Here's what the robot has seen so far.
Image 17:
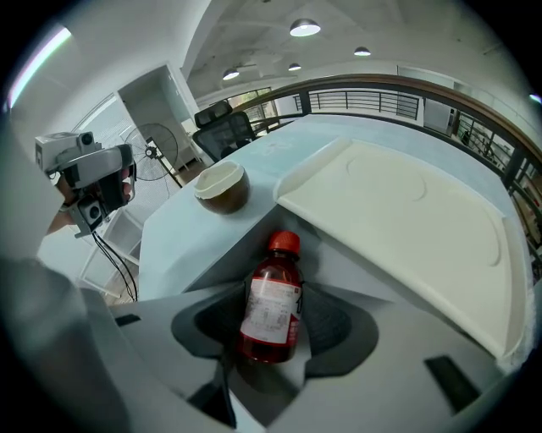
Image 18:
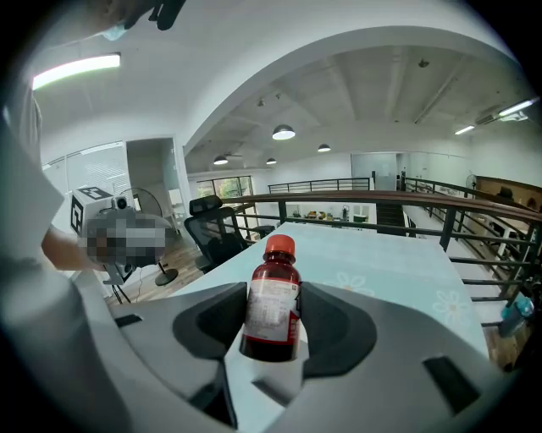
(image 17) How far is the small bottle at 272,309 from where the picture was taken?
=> ~7.8 centimeters
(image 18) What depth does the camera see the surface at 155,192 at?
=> ~295.3 centimeters
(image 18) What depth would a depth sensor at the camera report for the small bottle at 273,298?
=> ~8.2 centimeters
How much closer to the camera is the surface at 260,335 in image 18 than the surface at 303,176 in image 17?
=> 4.3 centimeters
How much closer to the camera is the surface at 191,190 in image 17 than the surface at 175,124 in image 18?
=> 140.4 centimeters
